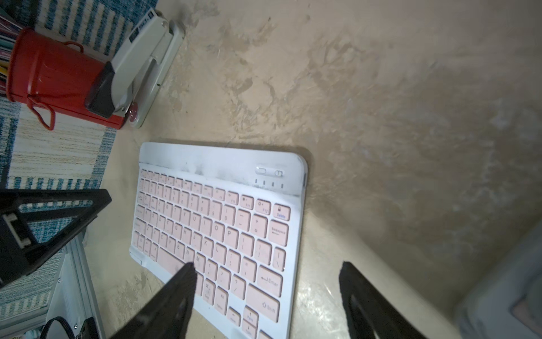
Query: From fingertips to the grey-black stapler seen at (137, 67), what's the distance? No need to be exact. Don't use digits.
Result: two hundred seventy-three millimetres
